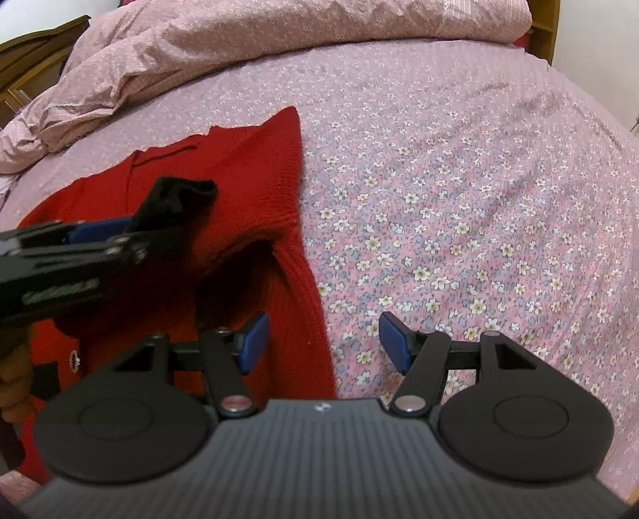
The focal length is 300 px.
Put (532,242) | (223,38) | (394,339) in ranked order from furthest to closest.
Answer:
(223,38)
(532,242)
(394,339)

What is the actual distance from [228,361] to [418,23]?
70.8 cm

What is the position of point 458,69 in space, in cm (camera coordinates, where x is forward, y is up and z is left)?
(40.6, 30.6, -23.2)

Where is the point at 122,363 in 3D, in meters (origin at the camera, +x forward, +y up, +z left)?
(0.066, -0.034, 0.058)

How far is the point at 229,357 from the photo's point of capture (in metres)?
0.078

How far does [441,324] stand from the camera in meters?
0.173

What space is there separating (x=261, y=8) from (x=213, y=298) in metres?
0.594

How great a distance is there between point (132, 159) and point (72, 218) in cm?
12.6

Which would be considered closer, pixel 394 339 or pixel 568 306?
pixel 394 339

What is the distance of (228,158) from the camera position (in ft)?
0.904

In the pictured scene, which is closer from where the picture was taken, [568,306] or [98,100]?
[568,306]

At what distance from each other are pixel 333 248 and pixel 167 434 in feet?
0.615

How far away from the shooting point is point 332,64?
0.456 meters

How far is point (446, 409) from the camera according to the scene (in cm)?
5.2

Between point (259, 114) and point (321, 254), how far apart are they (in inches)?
10.66

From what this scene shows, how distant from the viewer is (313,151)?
29.9cm

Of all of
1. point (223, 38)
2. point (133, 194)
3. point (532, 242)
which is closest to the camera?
point (532, 242)

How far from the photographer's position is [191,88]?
52.2 cm

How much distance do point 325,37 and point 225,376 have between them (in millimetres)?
656

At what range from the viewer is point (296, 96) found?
40.3 centimetres

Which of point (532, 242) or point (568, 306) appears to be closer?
point (568, 306)

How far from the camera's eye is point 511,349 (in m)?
0.074

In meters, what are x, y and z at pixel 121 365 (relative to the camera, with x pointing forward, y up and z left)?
(0.066, -0.034, 0.058)
